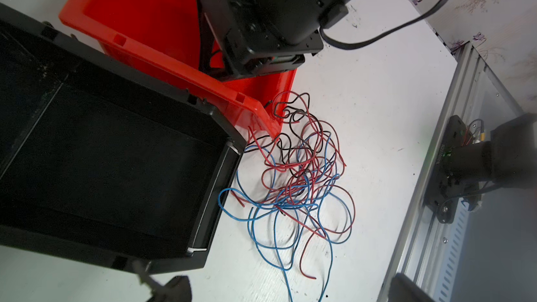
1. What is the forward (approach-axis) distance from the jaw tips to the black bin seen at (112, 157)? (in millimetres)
119 millimetres.
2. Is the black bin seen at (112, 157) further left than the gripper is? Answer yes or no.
Yes.
